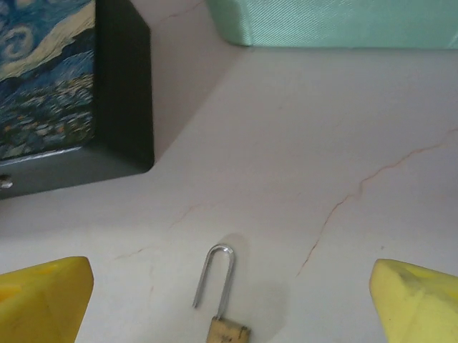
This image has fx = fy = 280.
* **Hand cam up/down from the gripper axis for the mint green zip case at [337, 21]:** up
* **the padlock at [227, 330] vertical alignment error from the tool axis, hand camera:** down: 12.5 cm
* **the padlock at [227, 330] along-axis offset from fingertips:** 6.2 cm
* **the mint green zip case at [337, 21] left/right from fingers:** right: 8.1 cm
* **TCP lateral offset to the padlock at [227, 330]:** left: 0.2 cm
* **forward gap from the fingertips along the approach axis to the mint green zip case at [337, 21]:** 17.3 cm
